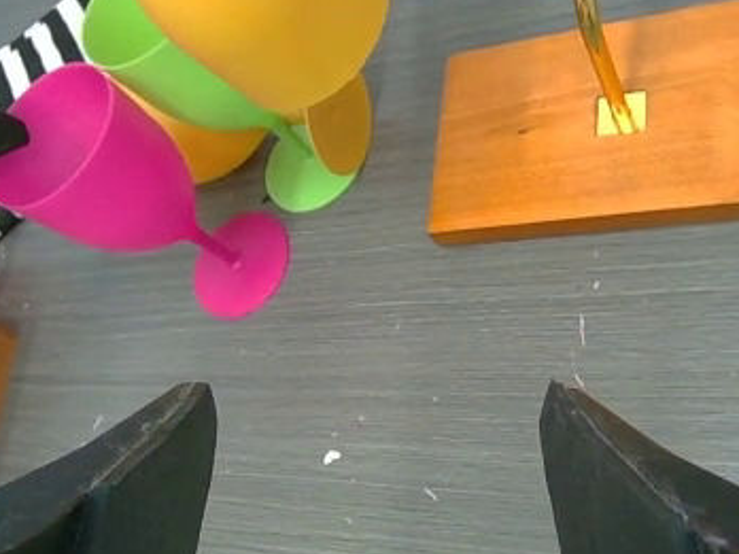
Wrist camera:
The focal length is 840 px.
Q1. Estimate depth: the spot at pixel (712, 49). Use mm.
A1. 425 millimetres

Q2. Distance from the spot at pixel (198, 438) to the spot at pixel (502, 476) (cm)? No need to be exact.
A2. 30 centimetres

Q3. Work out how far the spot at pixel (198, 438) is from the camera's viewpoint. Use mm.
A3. 140 millimetres

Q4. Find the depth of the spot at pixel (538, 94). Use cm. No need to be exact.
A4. 47 centimetres

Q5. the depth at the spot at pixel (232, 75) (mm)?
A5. 330 millimetres

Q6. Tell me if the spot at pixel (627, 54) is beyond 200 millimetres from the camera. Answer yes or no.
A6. Yes

